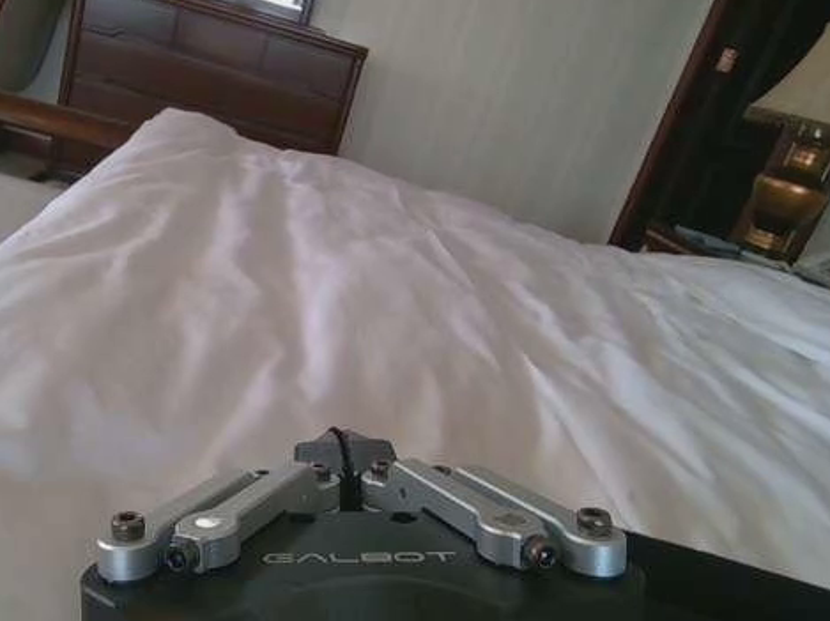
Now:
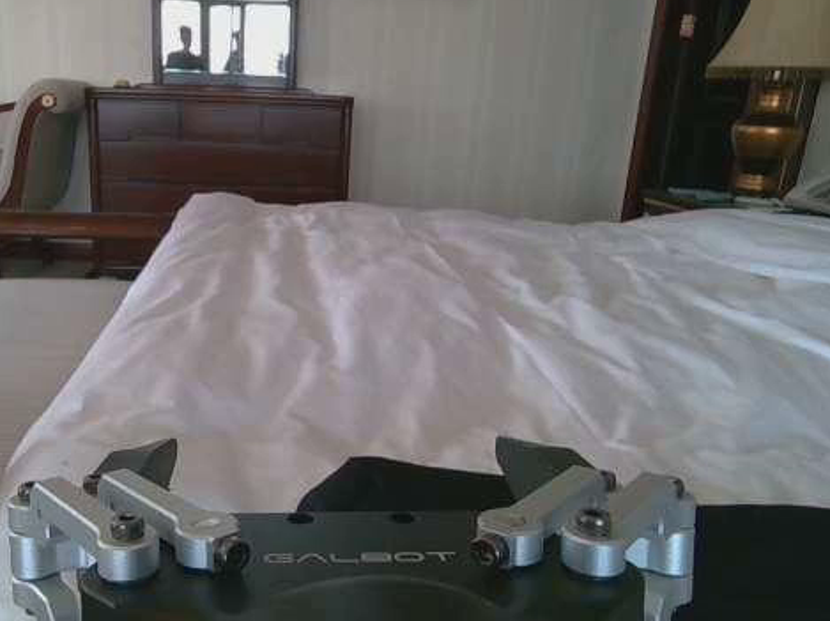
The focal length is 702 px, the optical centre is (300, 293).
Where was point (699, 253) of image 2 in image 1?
[725, 310]
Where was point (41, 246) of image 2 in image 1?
out of view
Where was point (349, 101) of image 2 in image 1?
[362, 52]
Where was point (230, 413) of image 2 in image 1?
[123, 449]
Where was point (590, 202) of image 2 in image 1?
[581, 220]
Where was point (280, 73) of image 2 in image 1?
[295, 6]
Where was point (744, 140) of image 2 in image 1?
[765, 193]
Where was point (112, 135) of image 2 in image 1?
[97, 26]
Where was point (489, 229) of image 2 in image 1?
[497, 227]
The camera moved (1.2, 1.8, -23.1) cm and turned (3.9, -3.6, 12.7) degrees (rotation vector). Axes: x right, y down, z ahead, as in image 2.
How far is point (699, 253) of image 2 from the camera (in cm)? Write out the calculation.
In image 1: (725, 310)
Lens distortion: small
Corrected for the turn = (725, 310) rotated by (-3.9, 3.6, -12.7) degrees = (785, 256)
Parallax in x = 785 - 699 = 86 px
Pixels from centre = 785 - 300 = 485 px
Depth = (focal length * move right - pixels from centre * move ahead) / parallax = (702 * 1.2 - 485 * (-23.1)) / 86 = (842.4 - (-11203.5)) / 86 = 12045.9 / 86 = 140.1 cm
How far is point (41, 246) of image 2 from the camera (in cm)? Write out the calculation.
In image 1: out of view, so can't triangulate
Depth by eye ≈ 350.2 cm
